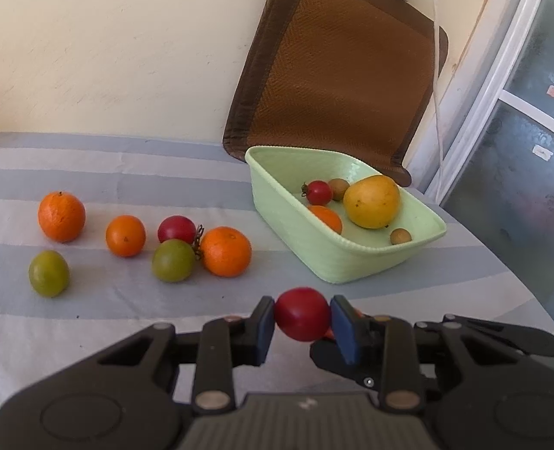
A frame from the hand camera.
As for the brown woven mat near x=338, y=62 and the cherry tomato near x=319, y=193, the farther away is the brown woven mat.
The estimated depth of the red tomato near x=302, y=313 from the camera is 13.8 centimetres.
The distance separating the cherry tomato near x=319, y=193 and the brown woven mat near x=338, y=62 is roughly 23.5 centimetres.
The vector from the yellow fruit near x=371, y=201 to the red tomato near x=302, y=313 has a length of 20.6 centimetres.
The estimated depth of the green basket near x=334, y=261 from the camera is 23.8 centimetres.
Of pixel x=449, y=371 and the yellow fruit near x=371, y=201, the more distant from the viewpoint is the yellow fruit near x=371, y=201.
Comparing pixel x=157, y=285 and pixel x=63, y=143, the smaller distance from the camera belongs to pixel x=157, y=285.
